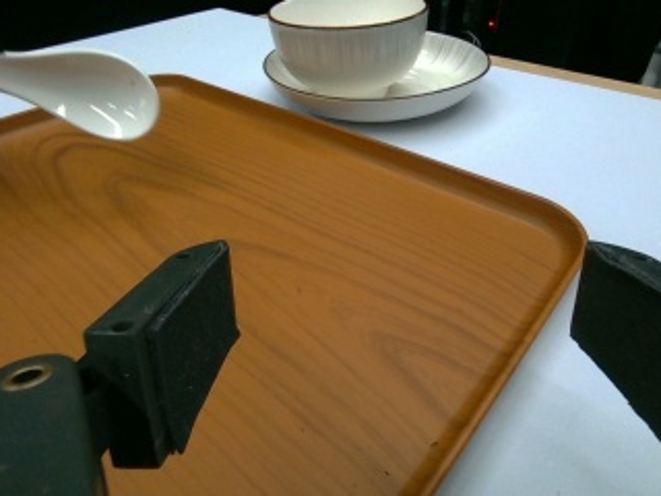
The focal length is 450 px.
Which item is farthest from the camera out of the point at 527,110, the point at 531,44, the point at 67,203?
the point at 531,44

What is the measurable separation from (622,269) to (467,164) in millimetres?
207

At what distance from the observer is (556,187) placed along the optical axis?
0.831ft

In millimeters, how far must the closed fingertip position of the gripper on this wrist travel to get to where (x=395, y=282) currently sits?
88

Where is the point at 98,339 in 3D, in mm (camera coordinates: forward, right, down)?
(66, -33, 13)

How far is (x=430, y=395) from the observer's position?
0.15 metres

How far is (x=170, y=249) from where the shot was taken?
0.23 metres

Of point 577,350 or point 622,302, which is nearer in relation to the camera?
point 622,302

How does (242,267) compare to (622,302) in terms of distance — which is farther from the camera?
(242,267)

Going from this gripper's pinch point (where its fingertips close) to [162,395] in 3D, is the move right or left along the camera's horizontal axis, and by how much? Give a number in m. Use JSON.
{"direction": "left", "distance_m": 0.043}

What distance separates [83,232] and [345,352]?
16.0cm

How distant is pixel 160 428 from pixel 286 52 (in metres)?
0.29

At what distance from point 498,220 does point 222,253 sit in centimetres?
17.3

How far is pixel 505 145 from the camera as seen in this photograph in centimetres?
29.3

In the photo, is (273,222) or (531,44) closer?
(273,222)

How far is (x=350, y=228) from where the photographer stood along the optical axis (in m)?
0.23

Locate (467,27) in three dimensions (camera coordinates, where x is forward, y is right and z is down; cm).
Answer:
(171.8, 54.0, -86.4)

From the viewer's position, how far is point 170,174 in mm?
285

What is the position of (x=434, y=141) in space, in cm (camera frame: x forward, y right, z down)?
(30.3, 7.2, -7.3)

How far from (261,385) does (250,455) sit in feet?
0.08

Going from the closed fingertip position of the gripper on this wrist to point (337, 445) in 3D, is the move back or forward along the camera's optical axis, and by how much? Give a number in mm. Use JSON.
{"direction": "forward", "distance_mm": 32}

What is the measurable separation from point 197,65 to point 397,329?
389 mm

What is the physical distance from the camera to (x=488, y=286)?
0.627 ft

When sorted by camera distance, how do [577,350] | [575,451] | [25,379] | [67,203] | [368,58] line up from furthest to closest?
[368,58], [67,203], [577,350], [575,451], [25,379]

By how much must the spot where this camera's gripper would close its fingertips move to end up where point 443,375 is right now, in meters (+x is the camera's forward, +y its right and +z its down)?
(0.048, 0.023, 0.039)

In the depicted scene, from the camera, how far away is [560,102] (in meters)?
0.34

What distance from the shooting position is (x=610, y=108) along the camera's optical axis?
1.087 ft
